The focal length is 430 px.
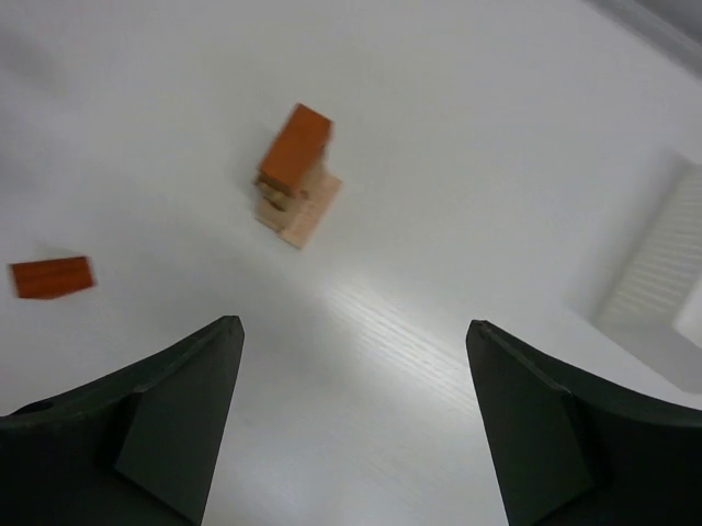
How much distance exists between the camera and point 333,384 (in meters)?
0.395

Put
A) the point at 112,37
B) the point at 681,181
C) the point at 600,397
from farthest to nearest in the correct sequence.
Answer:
the point at 681,181, the point at 112,37, the point at 600,397

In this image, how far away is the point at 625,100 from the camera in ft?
1.496

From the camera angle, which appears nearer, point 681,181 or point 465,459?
point 465,459

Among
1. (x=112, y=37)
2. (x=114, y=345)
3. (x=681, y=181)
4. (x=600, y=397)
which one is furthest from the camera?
(x=681, y=181)

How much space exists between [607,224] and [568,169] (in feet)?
0.224

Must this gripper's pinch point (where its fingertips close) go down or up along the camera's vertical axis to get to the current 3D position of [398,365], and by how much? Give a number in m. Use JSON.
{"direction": "down", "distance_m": 0.069}

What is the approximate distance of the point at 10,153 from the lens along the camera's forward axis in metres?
0.393

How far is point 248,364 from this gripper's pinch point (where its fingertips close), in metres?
0.268

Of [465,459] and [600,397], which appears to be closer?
[600,397]

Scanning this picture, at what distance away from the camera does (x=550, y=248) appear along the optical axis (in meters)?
0.429

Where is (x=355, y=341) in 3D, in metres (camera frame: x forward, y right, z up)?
(0.401, -0.003, -0.068)

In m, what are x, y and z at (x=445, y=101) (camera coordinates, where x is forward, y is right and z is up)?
(0.437, 0.088, 0.170)

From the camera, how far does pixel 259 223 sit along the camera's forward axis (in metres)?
0.406

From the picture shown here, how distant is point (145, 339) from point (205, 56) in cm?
27.7

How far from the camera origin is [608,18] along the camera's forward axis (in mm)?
467

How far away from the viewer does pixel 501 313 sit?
0.417m

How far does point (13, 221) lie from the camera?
386mm

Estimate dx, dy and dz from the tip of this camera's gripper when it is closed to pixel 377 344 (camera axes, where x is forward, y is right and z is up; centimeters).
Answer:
(25.4, 2.0, -5.0)

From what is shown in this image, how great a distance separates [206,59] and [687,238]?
47.7 cm

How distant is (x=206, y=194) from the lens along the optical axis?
1.327ft

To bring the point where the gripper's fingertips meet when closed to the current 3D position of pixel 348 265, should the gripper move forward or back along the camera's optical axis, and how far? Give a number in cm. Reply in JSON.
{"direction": "forward", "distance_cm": 26.0}

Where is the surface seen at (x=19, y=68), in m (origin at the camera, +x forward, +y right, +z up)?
(0.402, -0.320, 0.188)

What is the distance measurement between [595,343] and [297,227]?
310 millimetres

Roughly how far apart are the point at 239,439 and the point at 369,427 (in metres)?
0.116

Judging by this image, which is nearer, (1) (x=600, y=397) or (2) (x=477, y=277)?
(1) (x=600, y=397)

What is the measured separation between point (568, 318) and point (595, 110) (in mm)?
223
